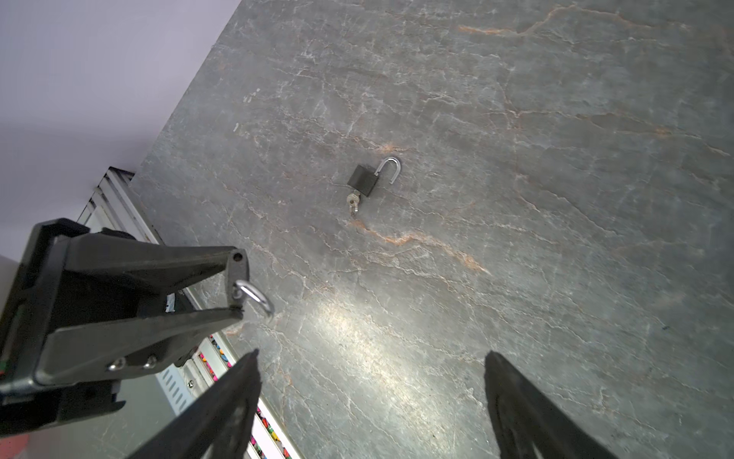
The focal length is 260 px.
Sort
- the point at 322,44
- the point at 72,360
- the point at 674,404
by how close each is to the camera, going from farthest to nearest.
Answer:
the point at 322,44
the point at 674,404
the point at 72,360

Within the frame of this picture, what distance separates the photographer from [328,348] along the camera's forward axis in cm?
32.1

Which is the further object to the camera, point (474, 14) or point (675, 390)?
point (474, 14)

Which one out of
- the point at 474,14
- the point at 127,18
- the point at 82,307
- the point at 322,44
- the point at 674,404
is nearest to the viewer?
the point at 82,307

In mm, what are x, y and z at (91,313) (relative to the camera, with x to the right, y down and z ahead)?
(-158, 49, 145)

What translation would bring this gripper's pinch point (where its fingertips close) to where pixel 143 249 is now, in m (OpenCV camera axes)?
(-0.133, -0.035, 0.056)

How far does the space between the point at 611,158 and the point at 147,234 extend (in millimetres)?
683

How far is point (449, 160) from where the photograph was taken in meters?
0.31

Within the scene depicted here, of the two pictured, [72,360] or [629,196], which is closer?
[72,360]

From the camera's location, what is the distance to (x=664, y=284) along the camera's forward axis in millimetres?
227

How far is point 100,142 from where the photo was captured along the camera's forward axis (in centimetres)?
49.2

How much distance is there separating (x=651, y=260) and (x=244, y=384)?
0.33 metres

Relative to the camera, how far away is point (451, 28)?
12.99 inches

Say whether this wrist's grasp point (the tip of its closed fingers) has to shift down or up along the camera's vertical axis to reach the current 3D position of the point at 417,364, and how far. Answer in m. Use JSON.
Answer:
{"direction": "down", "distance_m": 0.098}

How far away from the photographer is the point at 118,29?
0.43 metres

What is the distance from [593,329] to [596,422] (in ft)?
0.25

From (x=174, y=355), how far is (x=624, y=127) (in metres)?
0.42

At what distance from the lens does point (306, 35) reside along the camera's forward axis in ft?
1.35

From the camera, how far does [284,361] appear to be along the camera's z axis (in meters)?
0.34

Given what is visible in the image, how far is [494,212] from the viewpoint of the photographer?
0.28m

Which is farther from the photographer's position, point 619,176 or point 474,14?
point 474,14

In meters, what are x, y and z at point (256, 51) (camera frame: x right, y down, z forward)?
(-0.198, -0.274, 0.445)

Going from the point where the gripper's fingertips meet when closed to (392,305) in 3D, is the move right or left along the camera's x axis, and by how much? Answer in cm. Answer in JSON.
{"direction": "right", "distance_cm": 2.6}

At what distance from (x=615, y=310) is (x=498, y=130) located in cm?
19.9

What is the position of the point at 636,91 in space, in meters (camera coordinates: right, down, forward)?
(0.263, -0.120, 0.255)

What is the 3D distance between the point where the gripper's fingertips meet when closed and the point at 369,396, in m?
0.24

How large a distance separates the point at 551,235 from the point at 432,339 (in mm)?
159
